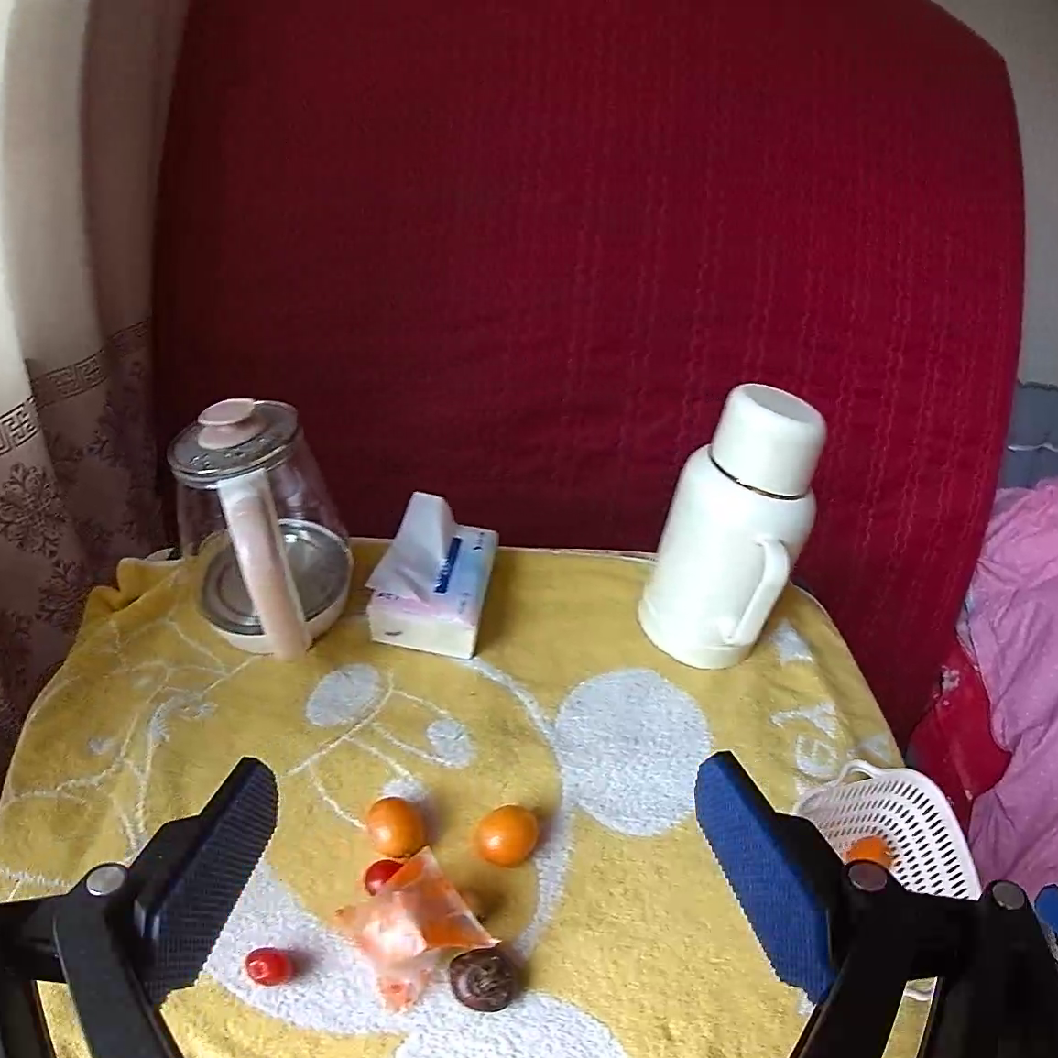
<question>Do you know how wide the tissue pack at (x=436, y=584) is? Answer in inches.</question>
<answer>3.8</answer>
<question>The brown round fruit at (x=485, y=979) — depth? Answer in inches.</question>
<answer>10.8</answer>
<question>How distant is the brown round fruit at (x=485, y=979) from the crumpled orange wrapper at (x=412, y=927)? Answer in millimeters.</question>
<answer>57</answer>
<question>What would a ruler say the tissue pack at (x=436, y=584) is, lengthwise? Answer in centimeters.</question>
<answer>13.9</answer>
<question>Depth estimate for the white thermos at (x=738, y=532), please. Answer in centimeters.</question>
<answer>40.1</answer>
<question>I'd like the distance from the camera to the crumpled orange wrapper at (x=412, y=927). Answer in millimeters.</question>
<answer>273</answer>
